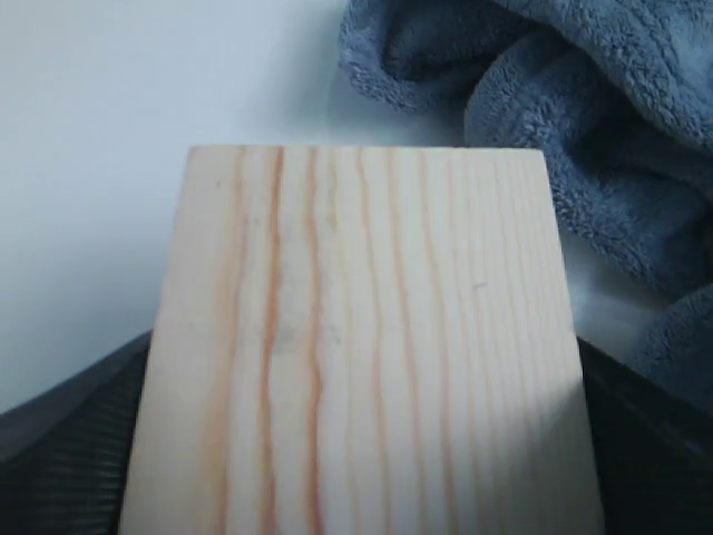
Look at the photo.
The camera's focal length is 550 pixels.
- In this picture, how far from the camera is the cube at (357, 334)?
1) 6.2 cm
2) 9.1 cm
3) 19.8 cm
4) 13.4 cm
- 2
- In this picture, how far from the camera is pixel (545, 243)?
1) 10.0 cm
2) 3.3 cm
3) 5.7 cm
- 1
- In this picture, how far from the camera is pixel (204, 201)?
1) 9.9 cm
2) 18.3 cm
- 1
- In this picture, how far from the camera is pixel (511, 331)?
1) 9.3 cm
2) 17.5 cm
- 1
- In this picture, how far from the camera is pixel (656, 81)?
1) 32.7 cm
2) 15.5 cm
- 2
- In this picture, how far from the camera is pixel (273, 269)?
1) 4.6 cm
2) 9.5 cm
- 2
